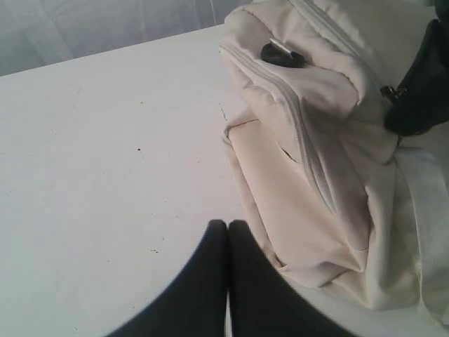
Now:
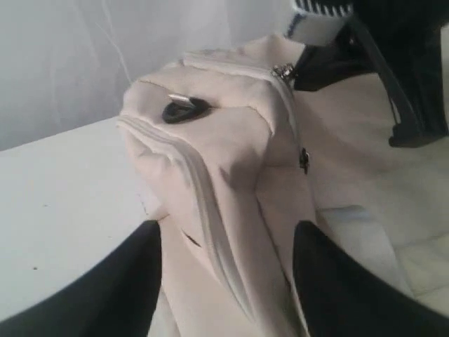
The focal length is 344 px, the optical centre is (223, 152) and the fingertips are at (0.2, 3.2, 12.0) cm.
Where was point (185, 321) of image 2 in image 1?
[265, 204]
